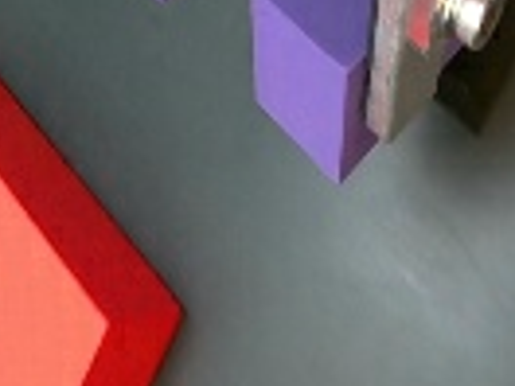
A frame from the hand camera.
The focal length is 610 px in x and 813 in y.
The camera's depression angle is 62°.
